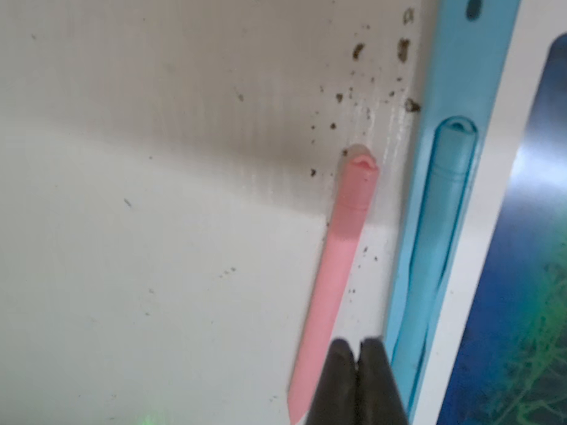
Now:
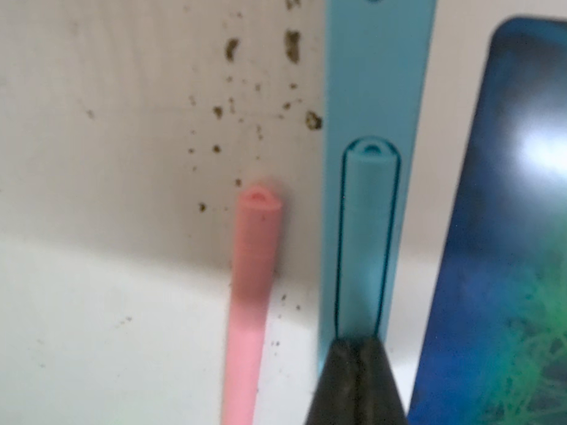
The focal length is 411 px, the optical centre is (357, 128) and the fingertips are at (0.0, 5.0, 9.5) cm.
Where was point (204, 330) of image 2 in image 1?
[295, 280]
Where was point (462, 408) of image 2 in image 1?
[503, 345]
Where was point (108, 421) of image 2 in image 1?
[192, 364]
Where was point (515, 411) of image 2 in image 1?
[545, 348]
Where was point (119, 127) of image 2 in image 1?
[261, 108]
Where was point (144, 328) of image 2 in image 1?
[244, 279]
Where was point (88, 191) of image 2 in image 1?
[224, 158]
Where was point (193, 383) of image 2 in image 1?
[276, 329]
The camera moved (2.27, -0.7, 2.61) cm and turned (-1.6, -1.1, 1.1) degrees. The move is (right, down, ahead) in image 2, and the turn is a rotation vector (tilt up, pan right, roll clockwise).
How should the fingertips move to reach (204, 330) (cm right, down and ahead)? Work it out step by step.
Match in image 1: (295, 280)
Lens distortion: small
Corrected for the turn = (295, 280) rotated by (1.6, 1.1, -1.1) degrees = (306, 268)
Shift in x = 306 − 204 = 102 px
Pixels from centre = 306 − 357 = -51 px
Depth = (focal length × move right − pixels from centre × move ahead) ÷ shift = (411 × 2.27 − (-51) × 2.61) ÷ 102 = (932.97 − (-133.11)) ÷ 102 = 1066.08 ÷ 102 = 10.5 cm
Right of the camera ≈ -3.9 cm
Down from the camera ≈ 4.8 cm
Offset = (right, down, depth) − fingertips = (-3.9, 4.8, 10.5) − (0.0, 5.0, 9.5) = (-3.9, -0.2, 1.0) cm
If I closed now, would that point be between the fingertips? maybe
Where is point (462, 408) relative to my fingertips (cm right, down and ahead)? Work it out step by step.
Match in image 1: (503, 345)
Lens distortion: small
Corrected for the turn = (503, 345) rotated by (1.6, 1.1, -1.1) degrees = (514, 329)
Shift in y = 329 − 408 = -79 px
Pixels from centre = 329 − 128 = 201 px
Depth = (focal length × move down − pixels from centre × move ahead) ÷ shift = (411 × (-0.7) − 201 × 2.61) ÷ (-79) = (-287.7 − 524.61) ÷ (-79) = -812.31 ÷ (-79) = 10.3 cm
Right of the camera ≈ 2.6 cm
Down from the camera ≈ 6.6 cm
Offset = (right, down, depth) − fingertips = (2.6, 6.6, 10.3) − (0.0, 5.0, 9.5) = (2.6, 1.6, 0.8) cm
If I closed now, would that point be between the fingertips? maybe
